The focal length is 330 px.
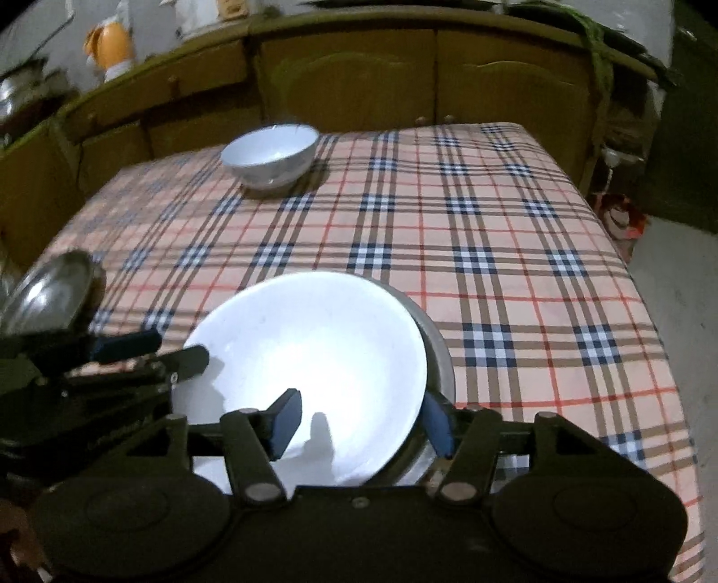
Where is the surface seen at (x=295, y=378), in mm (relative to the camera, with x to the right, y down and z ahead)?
(-39, 38, 196)

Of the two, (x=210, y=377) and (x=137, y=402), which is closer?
(x=137, y=402)

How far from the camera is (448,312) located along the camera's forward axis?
0.262 m

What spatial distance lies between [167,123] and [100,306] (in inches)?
24.88

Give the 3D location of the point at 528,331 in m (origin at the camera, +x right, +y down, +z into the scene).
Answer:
(0.134, 0.013, 0.243)

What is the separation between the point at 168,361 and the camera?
15.8 centimetres

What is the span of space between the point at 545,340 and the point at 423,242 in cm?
15.2

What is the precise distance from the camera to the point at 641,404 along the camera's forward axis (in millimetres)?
183

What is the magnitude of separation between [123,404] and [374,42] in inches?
27.40

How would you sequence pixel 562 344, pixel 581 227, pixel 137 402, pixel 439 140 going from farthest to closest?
pixel 439 140, pixel 581 227, pixel 562 344, pixel 137 402

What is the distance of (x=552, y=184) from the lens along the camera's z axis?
1.255 ft

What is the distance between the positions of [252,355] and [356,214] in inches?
8.76

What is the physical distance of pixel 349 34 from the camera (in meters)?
0.483

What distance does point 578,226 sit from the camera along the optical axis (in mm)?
318

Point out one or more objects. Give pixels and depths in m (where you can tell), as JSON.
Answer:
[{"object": "white bowl", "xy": [269, 157]}, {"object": "grey metal dish", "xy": [442, 358]}, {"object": "floor", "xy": [673, 287]}, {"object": "metal plate", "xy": [49, 292]}, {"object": "white plate", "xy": [313, 350], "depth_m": 0.199}]

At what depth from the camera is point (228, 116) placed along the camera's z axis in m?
0.647

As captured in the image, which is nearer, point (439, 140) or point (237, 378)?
point (237, 378)

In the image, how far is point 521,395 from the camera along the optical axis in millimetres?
210
